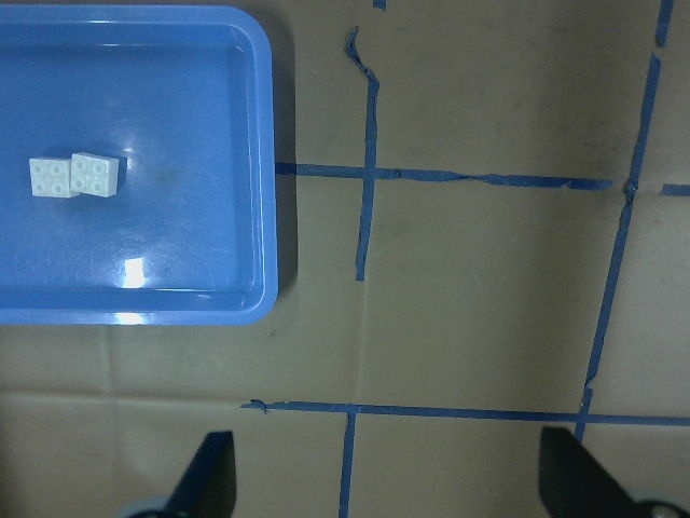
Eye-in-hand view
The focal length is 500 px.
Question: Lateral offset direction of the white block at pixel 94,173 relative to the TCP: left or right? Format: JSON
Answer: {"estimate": "left"}

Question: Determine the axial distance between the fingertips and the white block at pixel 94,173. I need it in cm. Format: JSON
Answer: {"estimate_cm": 27.6}

